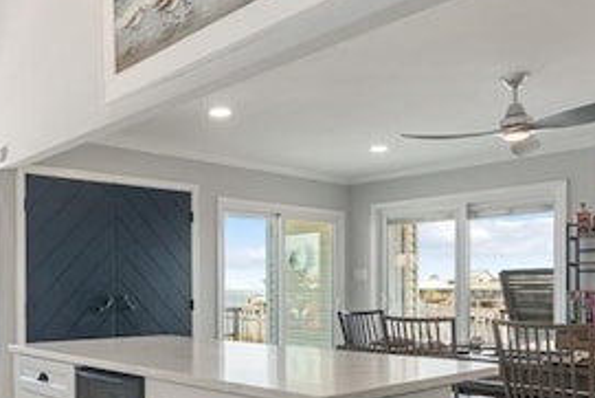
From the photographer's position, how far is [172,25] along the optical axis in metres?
2.88

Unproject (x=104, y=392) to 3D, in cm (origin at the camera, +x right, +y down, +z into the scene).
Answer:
(-74, 74, 227)

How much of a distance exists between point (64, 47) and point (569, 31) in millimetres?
2670

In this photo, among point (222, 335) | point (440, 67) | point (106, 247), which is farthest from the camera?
point (222, 335)

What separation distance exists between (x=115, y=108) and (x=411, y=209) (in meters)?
4.61

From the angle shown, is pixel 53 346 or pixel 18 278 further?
pixel 18 278

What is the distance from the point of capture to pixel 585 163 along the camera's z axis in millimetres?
6183

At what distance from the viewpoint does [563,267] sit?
20.3 feet

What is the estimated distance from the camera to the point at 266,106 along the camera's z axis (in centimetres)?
462

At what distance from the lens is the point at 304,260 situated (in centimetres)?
713

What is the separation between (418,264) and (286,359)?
511 centimetres

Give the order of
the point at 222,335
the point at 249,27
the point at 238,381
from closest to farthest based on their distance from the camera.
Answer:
1. the point at 238,381
2. the point at 249,27
3. the point at 222,335

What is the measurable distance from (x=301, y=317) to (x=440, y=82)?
3.43 m

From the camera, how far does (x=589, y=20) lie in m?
3.53

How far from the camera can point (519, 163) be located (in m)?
6.55

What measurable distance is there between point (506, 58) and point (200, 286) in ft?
10.3

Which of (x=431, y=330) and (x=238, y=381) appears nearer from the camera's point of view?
(x=238, y=381)

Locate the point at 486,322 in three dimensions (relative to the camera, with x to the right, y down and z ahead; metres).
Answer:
(1.76, 1.23, 6.64)

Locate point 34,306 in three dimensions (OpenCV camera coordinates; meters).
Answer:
(-1.96, 0.79, 4.38)

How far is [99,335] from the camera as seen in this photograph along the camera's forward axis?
4.85m

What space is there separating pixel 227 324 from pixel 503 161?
3024 mm

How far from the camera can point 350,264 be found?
7.58 meters

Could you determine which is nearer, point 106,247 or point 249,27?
point 249,27
